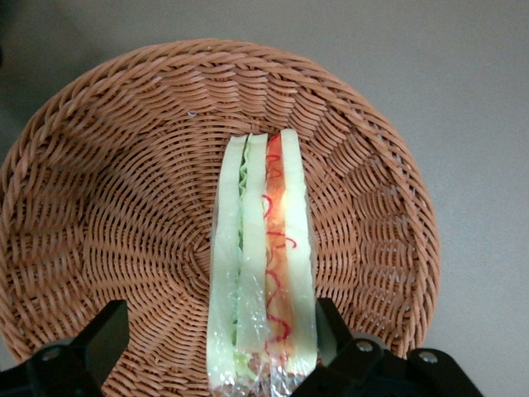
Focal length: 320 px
**Work out how far left or right the round reddish-brown basket at pixel (x=124, y=182) is from the claw. Give it in inches. No need to be exact. Answer in JSON. Positive means left.**
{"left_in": 4}

**How far are the fingers' ends from the sandwich at pixel (x=265, y=274), in inches? No need to be exact. Answer in JSON.**
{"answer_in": 1}

**How far ahead of the fingertips is the round reddish-brown basket at pixel (x=124, y=182), measured along the gripper's pointing direction, in inches? No need to be exact. Answer in JSON.**
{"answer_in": 3}

